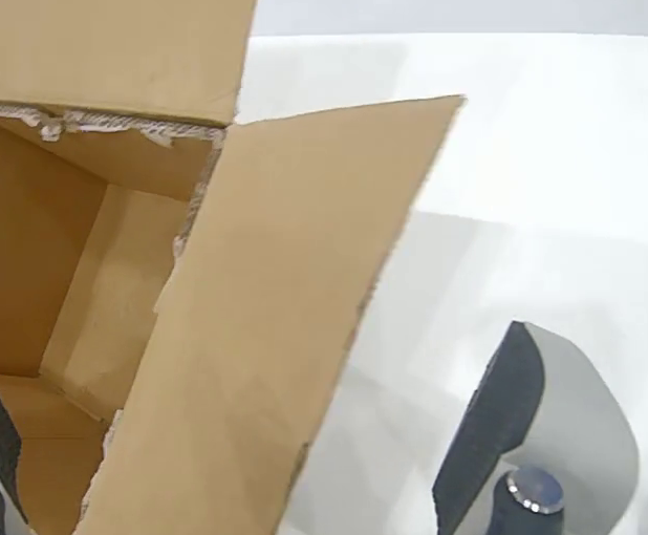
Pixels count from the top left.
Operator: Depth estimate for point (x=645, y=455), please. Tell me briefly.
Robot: About 26.0 cm.
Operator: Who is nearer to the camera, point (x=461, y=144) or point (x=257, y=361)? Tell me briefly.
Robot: Point (x=257, y=361) sits closer.
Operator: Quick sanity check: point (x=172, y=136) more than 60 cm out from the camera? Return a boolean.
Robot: False
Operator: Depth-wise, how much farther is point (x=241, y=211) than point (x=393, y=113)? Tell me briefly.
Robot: It's 2.8 cm farther away.
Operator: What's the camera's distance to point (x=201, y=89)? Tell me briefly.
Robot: Point (x=201, y=89) sits about 24.3 cm away.
